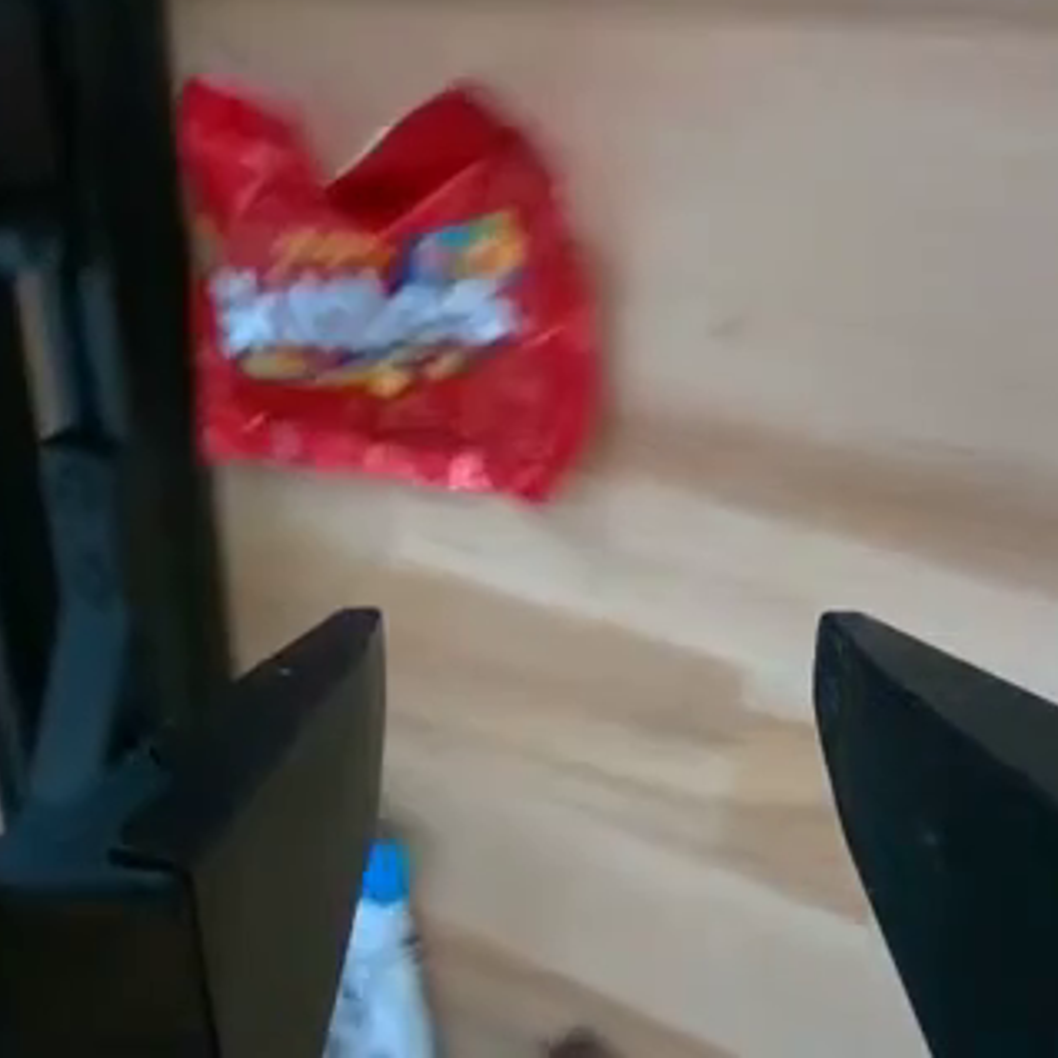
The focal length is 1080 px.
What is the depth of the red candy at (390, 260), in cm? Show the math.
Physical size ~ 6.0 cm
Endpoints: (385, 477), (394, 124)
Size in pixels = sqrt((394 - 385)**2 + (477 - 124)**2) = 353 px
Distance = focal length * physical size / size in pixels = 1080 * 6.0 / 353 = 18.4 cm
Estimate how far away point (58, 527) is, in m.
0.215
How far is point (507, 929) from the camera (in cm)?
22.8
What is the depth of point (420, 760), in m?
0.223
